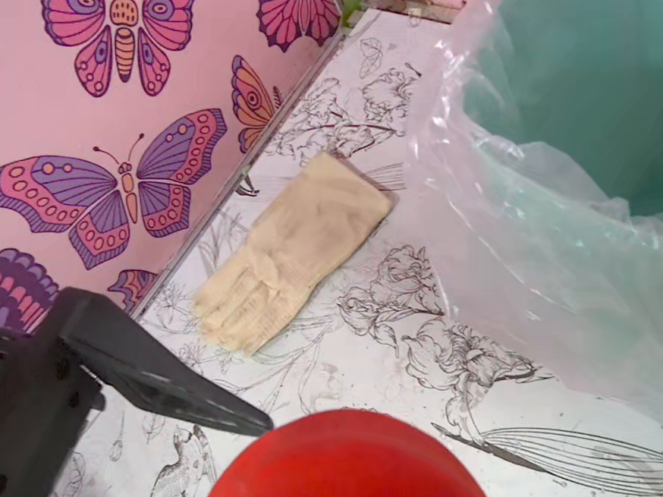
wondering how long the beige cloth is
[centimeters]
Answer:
24.3 cm
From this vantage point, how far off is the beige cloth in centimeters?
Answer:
58.0 cm
